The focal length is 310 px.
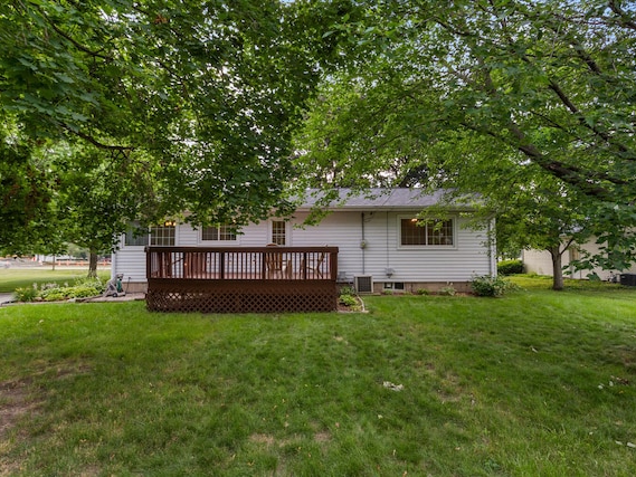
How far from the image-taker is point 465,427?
2859mm

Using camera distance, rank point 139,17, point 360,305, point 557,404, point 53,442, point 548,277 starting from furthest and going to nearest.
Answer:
point 548,277, point 360,305, point 139,17, point 557,404, point 53,442

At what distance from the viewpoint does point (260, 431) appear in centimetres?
286

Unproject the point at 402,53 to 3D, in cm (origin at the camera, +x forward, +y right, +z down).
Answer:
(401, 112, -244)

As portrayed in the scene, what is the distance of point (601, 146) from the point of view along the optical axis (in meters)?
3.48

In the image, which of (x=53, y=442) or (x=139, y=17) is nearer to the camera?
(x=53, y=442)

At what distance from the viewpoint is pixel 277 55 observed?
438 cm

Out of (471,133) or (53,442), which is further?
(471,133)

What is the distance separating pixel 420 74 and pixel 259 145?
283 centimetres

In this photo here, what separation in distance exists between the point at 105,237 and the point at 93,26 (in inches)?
164

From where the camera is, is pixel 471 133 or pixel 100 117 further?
pixel 471 133

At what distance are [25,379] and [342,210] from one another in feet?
27.9

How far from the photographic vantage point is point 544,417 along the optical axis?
2.99 metres

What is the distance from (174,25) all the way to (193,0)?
0.37 meters

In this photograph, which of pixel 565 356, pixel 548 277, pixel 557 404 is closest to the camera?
pixel 557 404

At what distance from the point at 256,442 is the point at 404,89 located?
498 centimetres

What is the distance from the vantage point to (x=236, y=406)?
329cm

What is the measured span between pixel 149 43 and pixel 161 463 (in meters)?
4.12

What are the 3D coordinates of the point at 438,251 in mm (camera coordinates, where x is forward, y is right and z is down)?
(10695, 4269, 474)

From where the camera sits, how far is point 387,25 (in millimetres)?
3278

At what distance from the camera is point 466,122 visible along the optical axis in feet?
13.9

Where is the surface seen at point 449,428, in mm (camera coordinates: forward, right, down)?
(2839, 1240, 1779)

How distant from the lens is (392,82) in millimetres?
4773
